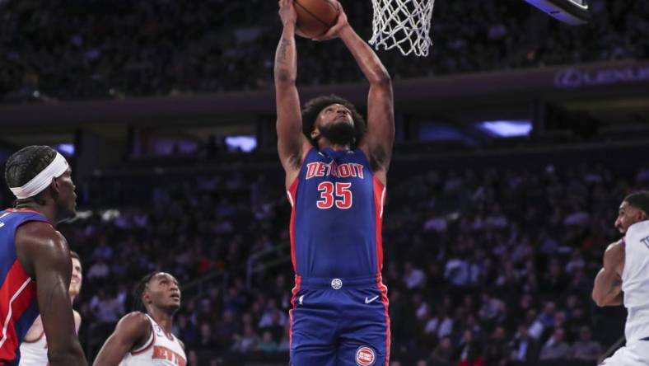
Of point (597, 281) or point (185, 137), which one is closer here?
point (597, 281)

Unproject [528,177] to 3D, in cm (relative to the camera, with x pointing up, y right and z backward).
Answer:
(11, 415, -3299)

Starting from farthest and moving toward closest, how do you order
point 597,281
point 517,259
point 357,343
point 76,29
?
point 76,29
point 517,259
point 597,281
point 357,343

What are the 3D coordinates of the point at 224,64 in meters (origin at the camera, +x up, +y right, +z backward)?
(3.23, -2.73, -44.27)

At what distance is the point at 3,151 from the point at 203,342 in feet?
89.5

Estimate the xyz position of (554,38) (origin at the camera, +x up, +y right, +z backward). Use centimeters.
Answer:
(343, 546, -3848)

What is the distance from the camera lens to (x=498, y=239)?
28083 mm

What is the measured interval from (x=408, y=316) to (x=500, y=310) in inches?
73.4

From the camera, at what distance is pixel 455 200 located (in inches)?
1348

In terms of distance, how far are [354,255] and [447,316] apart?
16.1 m

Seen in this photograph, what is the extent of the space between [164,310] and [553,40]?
2858 centimetres

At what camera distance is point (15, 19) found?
170ft

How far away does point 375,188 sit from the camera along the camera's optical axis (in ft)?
26.9

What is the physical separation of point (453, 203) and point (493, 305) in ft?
34.7

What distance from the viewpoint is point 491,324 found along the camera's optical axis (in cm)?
2329

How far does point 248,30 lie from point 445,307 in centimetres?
2545

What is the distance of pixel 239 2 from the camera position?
164 ft

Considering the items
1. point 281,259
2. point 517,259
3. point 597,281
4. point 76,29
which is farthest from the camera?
point 76,29

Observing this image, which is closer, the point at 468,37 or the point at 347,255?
the point at 347,255

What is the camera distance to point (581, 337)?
68.6ft

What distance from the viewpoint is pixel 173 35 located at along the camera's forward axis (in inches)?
1896

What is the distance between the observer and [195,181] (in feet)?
142

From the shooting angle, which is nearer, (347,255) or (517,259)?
(347,255)
